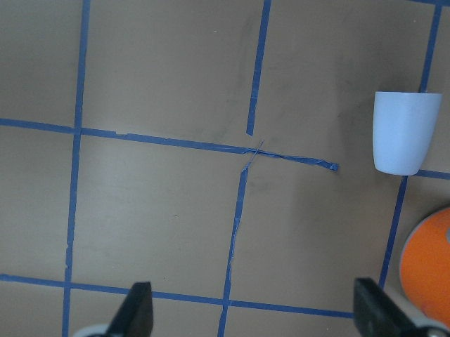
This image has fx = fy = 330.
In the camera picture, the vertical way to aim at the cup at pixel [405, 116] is up.
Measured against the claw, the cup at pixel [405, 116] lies right.
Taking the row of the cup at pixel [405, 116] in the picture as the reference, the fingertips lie below it.
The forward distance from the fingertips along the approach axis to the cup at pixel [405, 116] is 258 millimeters.
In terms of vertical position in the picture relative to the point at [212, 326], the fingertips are further up.
